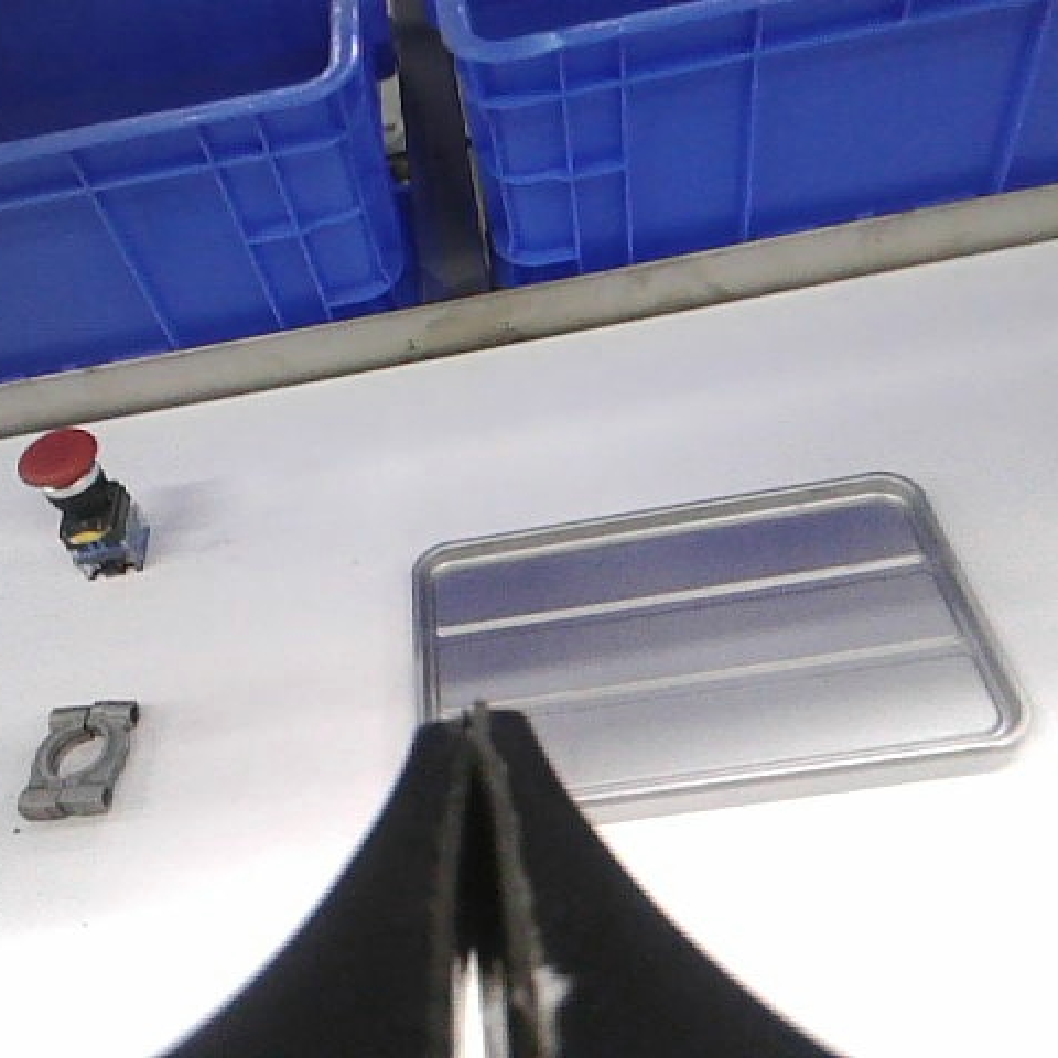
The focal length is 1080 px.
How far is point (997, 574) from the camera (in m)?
0.462
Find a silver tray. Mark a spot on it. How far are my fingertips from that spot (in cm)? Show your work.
Where the fingertips would meet: pixel (481, 801), depth ≈ 11.7 cm
Silver tray: pixel (748, 644), depth ≈ 45.8 cm
Ahead = object depth - fingertip depth = 45.8 - 11.7 = 34.1 cm
Right of the fingertips ≈ 12.1 cm
Down from the fingertips ≈ 2.7 cm
Distance = √(ahead² + right² + down²) = √(34.1² + 12.1² + 2.7²) = 36.3 cm
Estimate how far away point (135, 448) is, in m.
0.625
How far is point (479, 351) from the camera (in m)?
0.627
